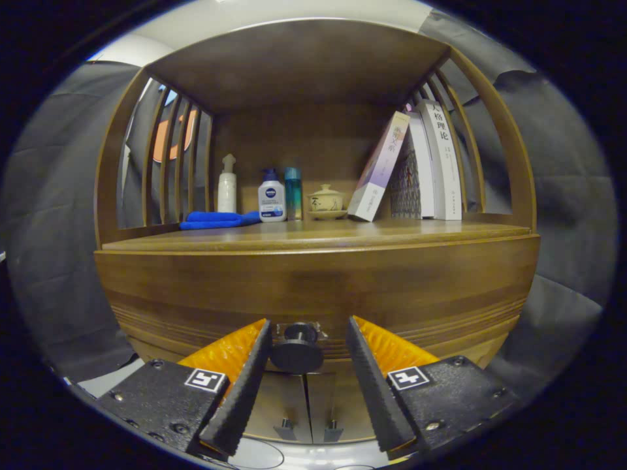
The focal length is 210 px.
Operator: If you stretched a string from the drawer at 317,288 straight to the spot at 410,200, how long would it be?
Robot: 31.4 cm.
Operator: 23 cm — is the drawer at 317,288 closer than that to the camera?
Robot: Yes.
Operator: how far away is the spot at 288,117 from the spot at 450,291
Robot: 55.7 cm.
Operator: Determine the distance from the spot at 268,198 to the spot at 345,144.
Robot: 24.8 cm.
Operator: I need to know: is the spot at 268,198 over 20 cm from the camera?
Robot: Yes.
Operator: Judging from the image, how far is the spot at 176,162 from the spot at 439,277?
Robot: 47.9 cm.
